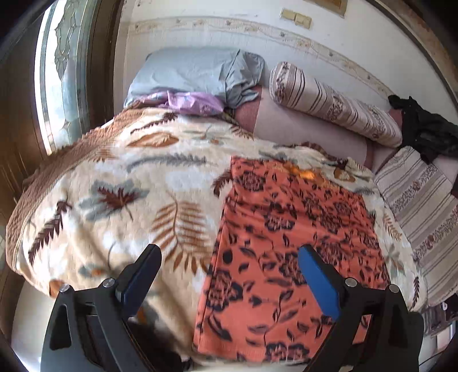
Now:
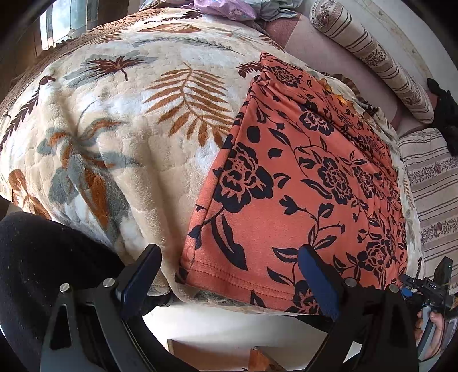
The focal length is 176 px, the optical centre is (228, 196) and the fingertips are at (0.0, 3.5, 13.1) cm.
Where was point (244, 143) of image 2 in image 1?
[221, 267]
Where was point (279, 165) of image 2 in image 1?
[247, 276]
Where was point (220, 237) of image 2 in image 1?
[214, 326]
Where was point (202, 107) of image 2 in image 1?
[190, 243]
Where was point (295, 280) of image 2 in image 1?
[266, 344]
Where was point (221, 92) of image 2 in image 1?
[201, 223]
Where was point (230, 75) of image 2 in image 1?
[207, 198]
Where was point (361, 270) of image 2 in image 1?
[323, 327]
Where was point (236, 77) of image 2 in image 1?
[211, 199]
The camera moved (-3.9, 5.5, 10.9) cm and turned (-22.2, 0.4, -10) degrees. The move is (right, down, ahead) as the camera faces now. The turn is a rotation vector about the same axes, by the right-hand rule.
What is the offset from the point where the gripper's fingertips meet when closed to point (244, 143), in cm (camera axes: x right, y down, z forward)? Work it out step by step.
In image 1: (221, 267)
Lens distortion: too large to triangulate
Depth ≈ 16.9 cm
Right of the camera = (x - centre x) × depth / focal length = (244 - 228) × 16.9 / 176 = 1.5 cm
Down from the camera = (y - centre y) × depth / focal length = (143 - 196) × 16.9 / 176 = -5.1 cm
From the fingertips = (right, down, depth) - fingertips = (1.5, -5.1, 16.9) - (0.0, 3.5, 13.1) = (1.5, -8.6, 3.8) cm
Would closing now pinch that exact spot? no
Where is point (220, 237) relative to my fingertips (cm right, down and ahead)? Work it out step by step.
In image 1: (214, 326)
Lens distortion: too large to triangulate
Depth ≈ 13.2 cm
Right of the camera = (x - centre x) × depth / focal length = (220 - 228) × 13.2 / 176 = -0.6 cm
Down from the camera = (y - centre y) × depth / focal length = (237 - 196) × 13.2 / 176 = 3.1 cm
From the fingertips = (right, down, depth) - fingertips = (-0.6, 3.1, 13.2) - (0.0, 3.5, 13.1) = (-0.6, -0.4, 0.1) cm
Would closing now pinch that exact spot? yes
